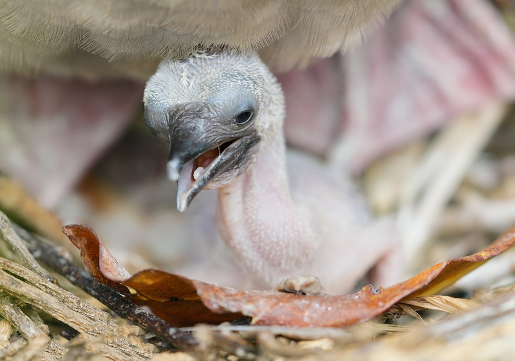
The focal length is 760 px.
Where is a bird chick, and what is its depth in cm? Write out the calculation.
Location: (261, 175)
Endpoints: (161, 63), (383, 285)
Size in pixels = sqrt((383 - 161)^2 + (285 - 63)^2) = 314 px
Real size ≈ 8.0 cm
Depth = focal length * real size / size in pixels = 760 * 8.0 / 314 = 19.4 cm
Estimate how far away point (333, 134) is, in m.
0.258
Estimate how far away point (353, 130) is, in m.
0.254
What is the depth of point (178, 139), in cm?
16.9
